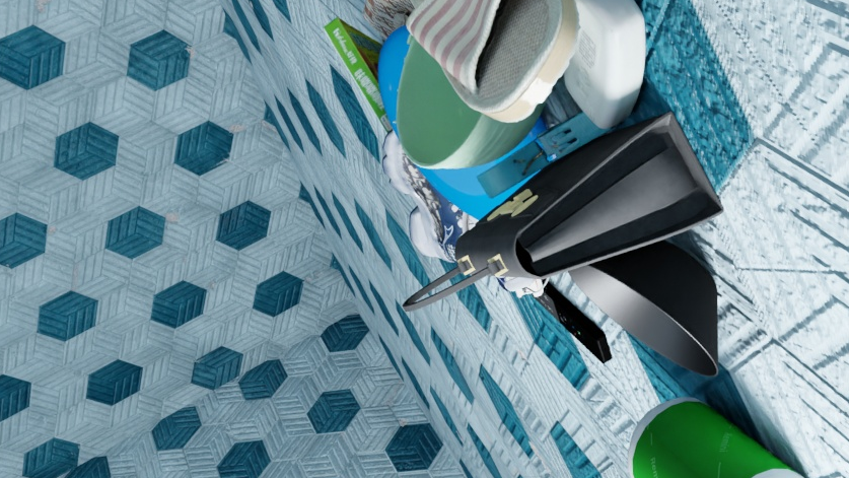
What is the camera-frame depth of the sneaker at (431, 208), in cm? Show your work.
Edges: (382, 145), (463, 233)
Actual size across the line of sight ≈ 13.3 cm
Apparent size = √((463 - 382)² + (233 - 145)²) = 120 px
Focal length ≈ 930 px
Depth = focal length · actual size / apparent size = 930 · 13.3 / 120 = 103.1 cm
